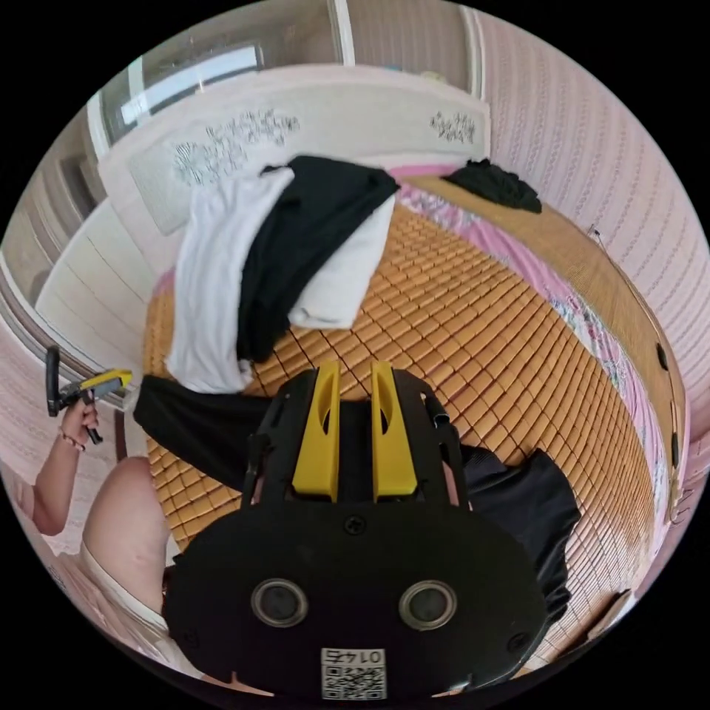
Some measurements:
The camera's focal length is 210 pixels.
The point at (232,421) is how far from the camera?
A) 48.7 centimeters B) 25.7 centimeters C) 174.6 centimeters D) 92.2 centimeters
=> B) 25.7 centimeters
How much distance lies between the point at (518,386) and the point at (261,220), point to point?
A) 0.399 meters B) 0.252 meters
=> A) 0.399 meters
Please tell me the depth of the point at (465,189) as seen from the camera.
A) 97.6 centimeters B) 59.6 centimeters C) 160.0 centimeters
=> B) 59.6 centimeters
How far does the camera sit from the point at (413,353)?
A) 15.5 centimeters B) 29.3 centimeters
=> B) 29.3 centimeters
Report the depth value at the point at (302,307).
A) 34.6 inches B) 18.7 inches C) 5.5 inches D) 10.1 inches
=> D) 10.1 inches
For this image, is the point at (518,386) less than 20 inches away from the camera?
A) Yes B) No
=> A) Yes
